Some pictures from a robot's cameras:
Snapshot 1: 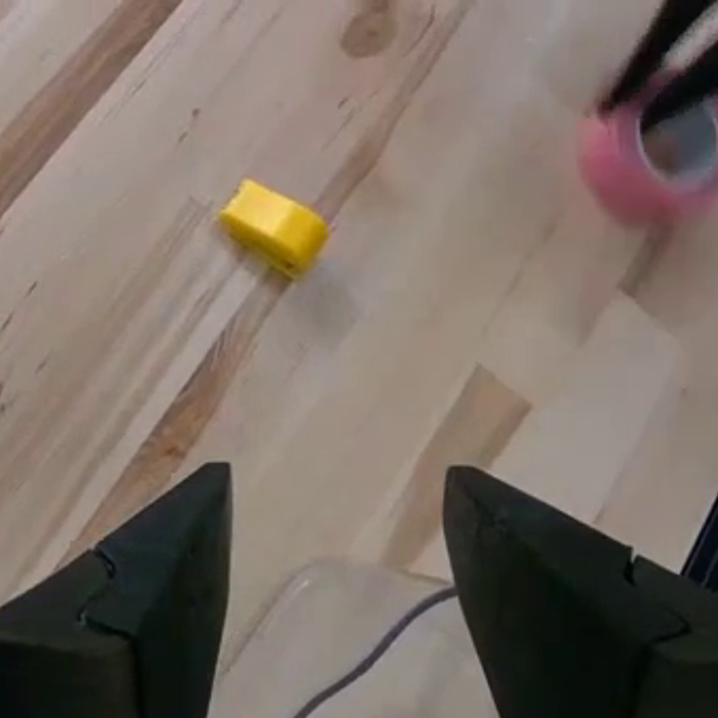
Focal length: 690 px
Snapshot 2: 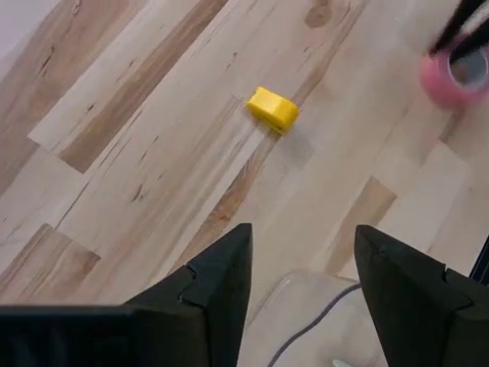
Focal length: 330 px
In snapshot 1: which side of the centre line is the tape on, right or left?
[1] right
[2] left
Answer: 1
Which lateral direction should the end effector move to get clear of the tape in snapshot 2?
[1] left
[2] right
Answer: 1
